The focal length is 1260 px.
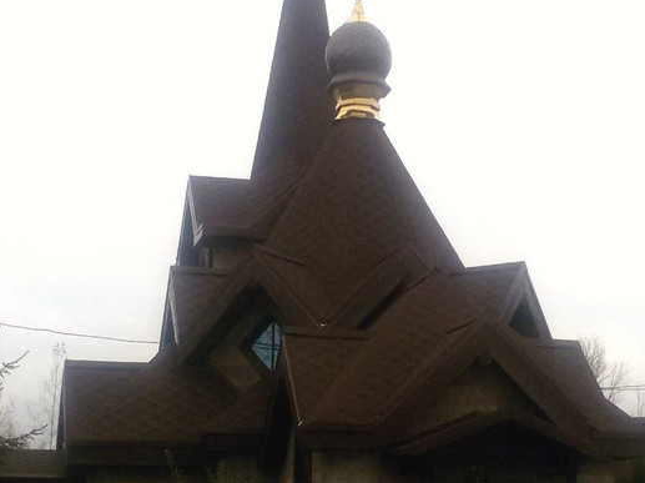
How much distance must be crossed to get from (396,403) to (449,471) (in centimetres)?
99

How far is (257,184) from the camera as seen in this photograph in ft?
71.3

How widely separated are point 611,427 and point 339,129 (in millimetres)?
6937

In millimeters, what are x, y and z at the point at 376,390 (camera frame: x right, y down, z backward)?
(608, 1682, -14238)

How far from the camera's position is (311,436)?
13.5m

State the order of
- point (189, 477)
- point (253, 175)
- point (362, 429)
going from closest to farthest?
point (362, 429) → point (189, 477) → point (253, 175)

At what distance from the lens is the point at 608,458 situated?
14.5 m

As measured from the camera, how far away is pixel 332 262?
59.4ft

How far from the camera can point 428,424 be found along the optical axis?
1397 centimetres

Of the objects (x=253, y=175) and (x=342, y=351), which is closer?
(x=342, y=351)

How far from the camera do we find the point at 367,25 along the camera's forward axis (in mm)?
20140

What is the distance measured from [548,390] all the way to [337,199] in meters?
5.58

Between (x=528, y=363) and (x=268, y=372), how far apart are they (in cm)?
495

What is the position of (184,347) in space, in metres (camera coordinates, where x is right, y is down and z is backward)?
(-1.97, 1.52, -18.12)

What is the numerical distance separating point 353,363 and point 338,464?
1441mm

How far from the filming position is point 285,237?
18.7m

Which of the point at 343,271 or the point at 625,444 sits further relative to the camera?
the point at 343,271

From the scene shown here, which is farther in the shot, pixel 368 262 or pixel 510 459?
pixel 368 262

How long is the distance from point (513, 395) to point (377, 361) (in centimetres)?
162

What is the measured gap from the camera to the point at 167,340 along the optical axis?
67.6ft

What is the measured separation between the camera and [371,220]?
1847 cm

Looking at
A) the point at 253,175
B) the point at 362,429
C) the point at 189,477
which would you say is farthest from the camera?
the point at 253,175

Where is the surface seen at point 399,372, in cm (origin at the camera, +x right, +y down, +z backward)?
(89, 151, -1451)
